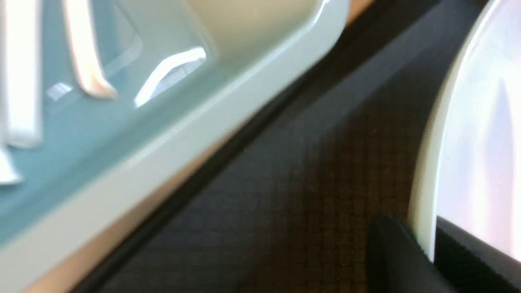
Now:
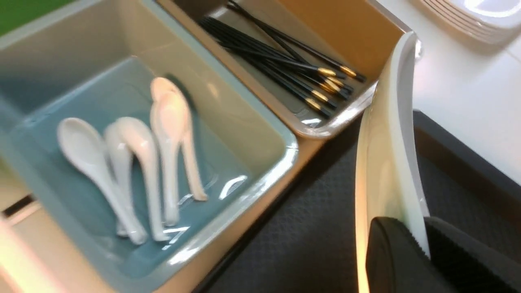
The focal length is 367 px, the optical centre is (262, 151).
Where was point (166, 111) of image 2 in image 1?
out of view
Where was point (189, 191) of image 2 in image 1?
[72, 73]
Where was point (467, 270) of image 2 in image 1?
on the gripper
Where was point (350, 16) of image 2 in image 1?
out of view
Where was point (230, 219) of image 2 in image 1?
[148, 180]
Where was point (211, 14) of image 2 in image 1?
out of view
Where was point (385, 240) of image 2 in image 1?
on the gripper
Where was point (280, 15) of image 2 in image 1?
out of view
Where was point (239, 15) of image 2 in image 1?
out of view
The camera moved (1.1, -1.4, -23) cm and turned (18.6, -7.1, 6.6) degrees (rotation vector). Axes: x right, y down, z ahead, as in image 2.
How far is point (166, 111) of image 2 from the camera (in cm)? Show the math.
In image 1: out of view, so can't triangulate
Estimated depth ≈ 45.3 cm
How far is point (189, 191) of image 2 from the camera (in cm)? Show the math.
In image 1: (72, 73)
Lens distortion: small
Corrected for the turn = (72, 73) rotated by (-18.6, 7.1, -6.6) degrees = (127, 213)
Disparity in x = 127 − 189 = -62 px
Pixels from centre = 127 − 262 = -135 px
Depth = (focal length × move right − pixels from centre × move ahead) ÷ disparity = (367 × 1.1 − (-135) × (-23)) ÷ (-62) = (403.7 − 3105) ÷ (-62) = -2701.3 ÷ (-62) = 43.6 cm
